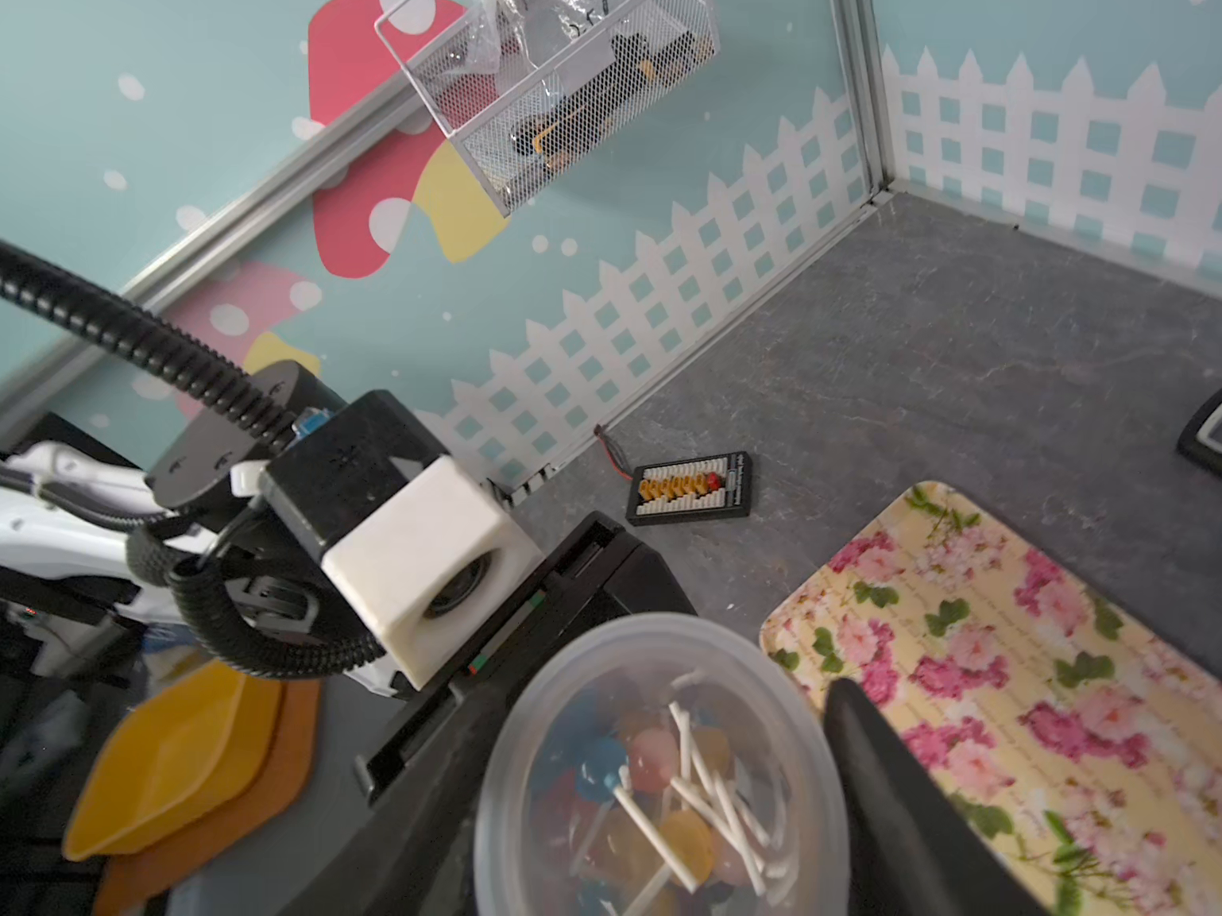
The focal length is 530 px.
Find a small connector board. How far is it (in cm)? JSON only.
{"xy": [683, 490], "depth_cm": 59.6}
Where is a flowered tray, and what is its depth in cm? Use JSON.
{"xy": [1139, 794], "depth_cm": 32.3}
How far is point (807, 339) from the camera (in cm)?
66.8
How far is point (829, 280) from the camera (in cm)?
71.0
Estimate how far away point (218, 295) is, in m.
0.541
